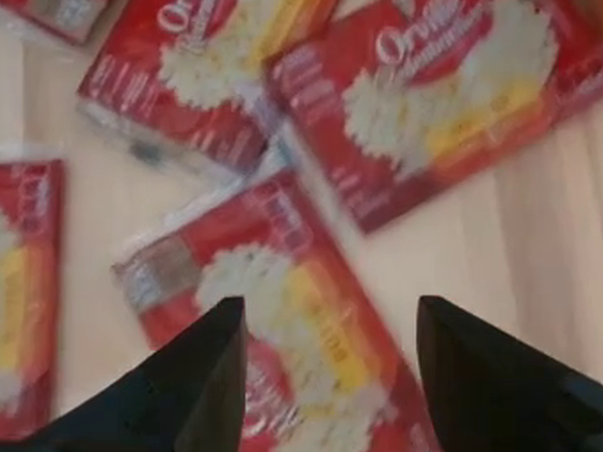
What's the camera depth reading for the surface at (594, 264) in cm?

28.4 centimeters

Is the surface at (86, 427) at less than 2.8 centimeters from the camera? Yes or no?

no

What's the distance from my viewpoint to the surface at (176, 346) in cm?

8.2 centimeters

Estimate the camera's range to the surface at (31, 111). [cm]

31.8 centimeters

